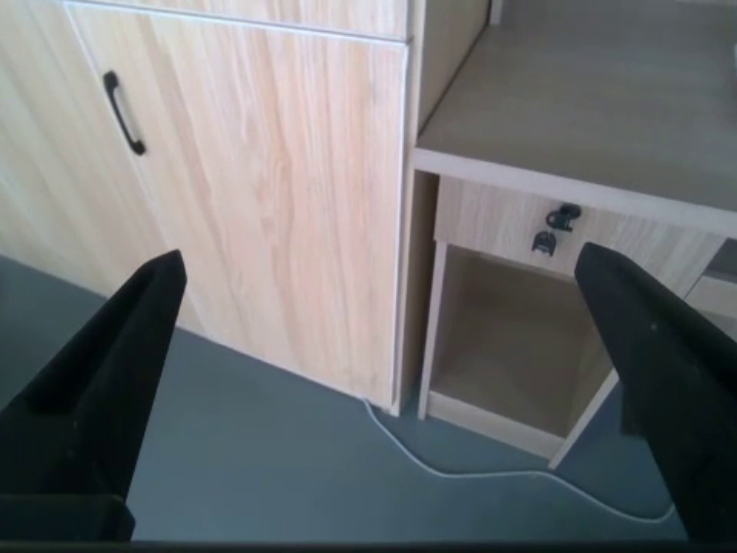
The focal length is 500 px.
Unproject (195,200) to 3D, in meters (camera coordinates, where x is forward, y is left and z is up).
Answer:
(0.772, 0.268, 0.117)

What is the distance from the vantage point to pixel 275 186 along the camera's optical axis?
2.256 ft

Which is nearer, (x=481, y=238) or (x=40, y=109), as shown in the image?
(x=481, y=238)

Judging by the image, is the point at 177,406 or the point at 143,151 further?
the point at 177,406

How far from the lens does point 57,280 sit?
1.261 m

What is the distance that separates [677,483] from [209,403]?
1.097 metres

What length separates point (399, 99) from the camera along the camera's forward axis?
0.532 meters

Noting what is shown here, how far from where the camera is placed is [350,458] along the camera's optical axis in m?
1.033

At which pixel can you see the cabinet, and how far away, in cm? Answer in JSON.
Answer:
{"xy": [286, 183], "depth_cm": 67.4}

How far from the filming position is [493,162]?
55.0 centimetres

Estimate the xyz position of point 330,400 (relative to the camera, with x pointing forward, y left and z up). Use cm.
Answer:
(110.3, 8.1, -27.3)

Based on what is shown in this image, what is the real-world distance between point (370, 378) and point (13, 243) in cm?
92.2

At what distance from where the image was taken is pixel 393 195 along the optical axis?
24.61 inches

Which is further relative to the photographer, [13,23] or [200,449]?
[200,449]

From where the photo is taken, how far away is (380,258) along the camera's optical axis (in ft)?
2.352

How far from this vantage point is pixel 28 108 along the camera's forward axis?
0.763 m

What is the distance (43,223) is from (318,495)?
0.802m

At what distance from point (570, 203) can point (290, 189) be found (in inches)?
13.60
